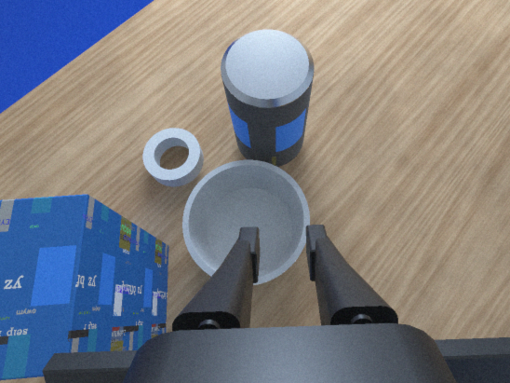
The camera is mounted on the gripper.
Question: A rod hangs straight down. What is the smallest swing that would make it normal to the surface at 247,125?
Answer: 90 degrees

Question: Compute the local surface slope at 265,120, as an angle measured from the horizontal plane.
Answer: 90 degrees

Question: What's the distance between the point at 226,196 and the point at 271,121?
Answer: 4 inches

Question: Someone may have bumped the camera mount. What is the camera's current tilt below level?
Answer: 72 degrees

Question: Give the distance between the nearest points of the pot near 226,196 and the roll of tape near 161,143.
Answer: 1 inch

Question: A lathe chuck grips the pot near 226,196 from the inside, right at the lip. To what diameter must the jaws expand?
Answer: 4 inches

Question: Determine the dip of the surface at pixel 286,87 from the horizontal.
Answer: 0 degrees

